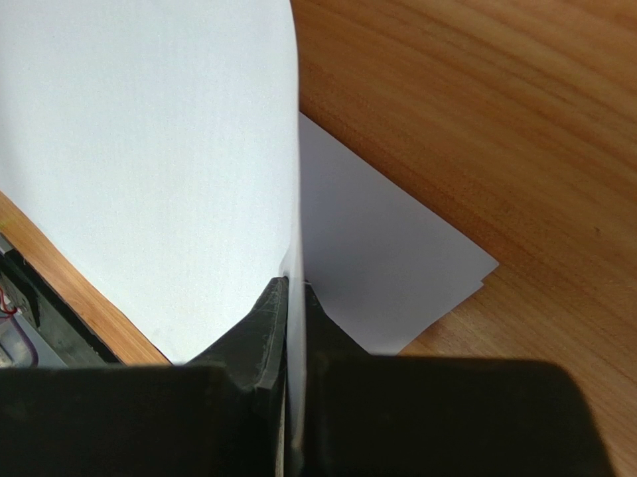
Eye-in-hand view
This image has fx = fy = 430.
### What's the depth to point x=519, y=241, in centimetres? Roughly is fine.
around 10 cm

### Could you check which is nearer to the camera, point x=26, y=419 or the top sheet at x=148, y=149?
point x=26, y=419

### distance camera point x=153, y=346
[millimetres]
around 286 mm

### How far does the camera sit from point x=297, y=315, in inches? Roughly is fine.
around 4 in

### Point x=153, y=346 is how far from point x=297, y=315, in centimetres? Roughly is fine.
around 22 cm

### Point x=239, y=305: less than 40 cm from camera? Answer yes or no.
yes

